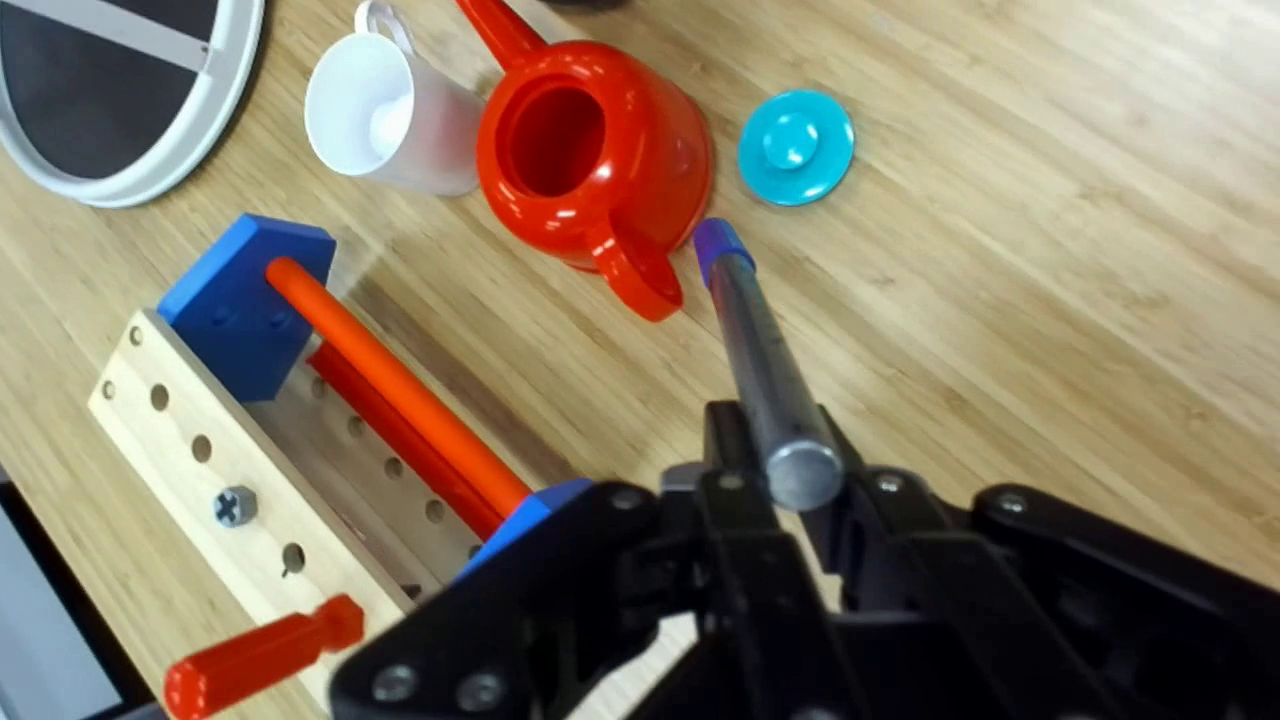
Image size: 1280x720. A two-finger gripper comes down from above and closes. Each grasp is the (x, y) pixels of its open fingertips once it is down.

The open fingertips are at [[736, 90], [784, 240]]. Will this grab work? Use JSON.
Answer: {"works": false, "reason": "blocked"}

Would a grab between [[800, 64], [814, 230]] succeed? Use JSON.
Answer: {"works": true}

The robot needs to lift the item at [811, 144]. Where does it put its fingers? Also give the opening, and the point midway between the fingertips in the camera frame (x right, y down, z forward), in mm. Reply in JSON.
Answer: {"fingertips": [[785, 238], [792, 62]], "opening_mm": 88, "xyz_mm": [75, -108, 372]}

